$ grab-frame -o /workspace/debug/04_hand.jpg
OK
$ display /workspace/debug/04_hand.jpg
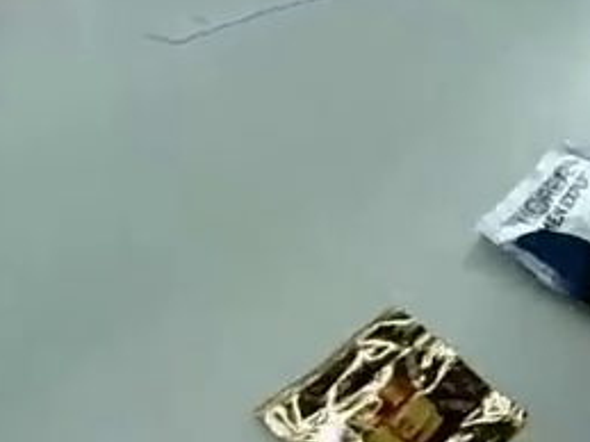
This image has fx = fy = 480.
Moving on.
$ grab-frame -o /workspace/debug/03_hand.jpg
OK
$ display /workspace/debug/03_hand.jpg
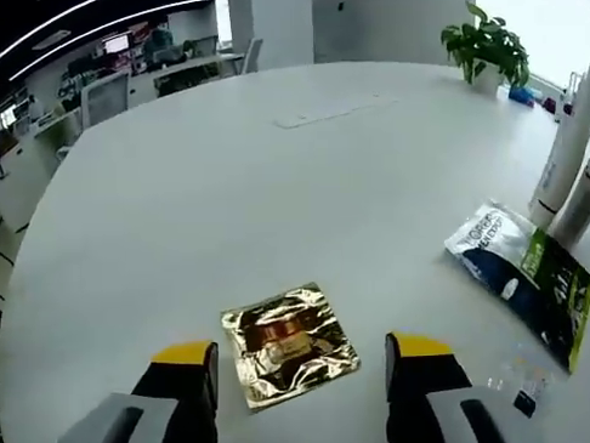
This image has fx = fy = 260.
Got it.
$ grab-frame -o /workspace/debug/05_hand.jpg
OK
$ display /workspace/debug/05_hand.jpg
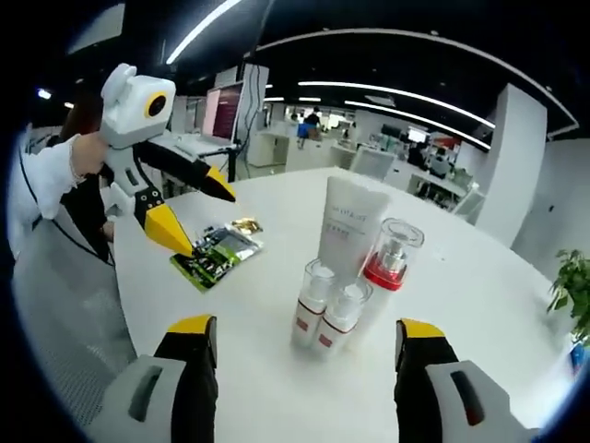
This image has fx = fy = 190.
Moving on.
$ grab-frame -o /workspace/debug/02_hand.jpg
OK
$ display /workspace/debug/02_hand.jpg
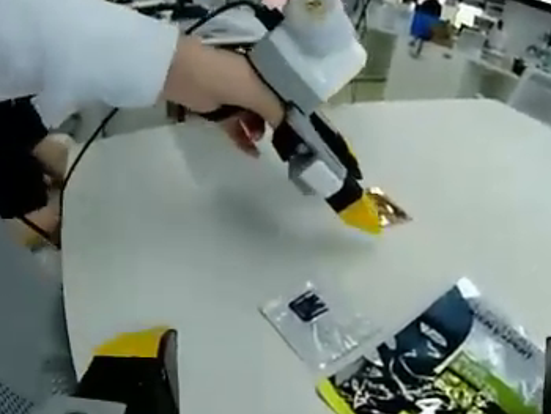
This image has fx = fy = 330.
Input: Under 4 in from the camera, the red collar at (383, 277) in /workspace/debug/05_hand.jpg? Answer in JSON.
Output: {"value": false}
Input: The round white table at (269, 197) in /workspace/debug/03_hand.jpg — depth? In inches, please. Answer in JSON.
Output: {"value_in": 9.3}
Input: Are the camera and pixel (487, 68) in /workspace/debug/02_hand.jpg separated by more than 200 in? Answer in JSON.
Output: {"value": false}
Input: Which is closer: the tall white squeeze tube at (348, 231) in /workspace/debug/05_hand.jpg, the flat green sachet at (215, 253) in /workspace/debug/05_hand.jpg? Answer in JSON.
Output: {"value": "tall white squeeze tube"}
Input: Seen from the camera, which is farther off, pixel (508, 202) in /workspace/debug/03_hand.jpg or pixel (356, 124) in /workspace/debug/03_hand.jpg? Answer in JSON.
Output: {"value": "pixel (356, 124) in /workspace/debug/03_hand.jpg"}
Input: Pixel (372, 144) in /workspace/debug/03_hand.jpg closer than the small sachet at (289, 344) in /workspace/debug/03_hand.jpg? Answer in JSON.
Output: {"value": false}
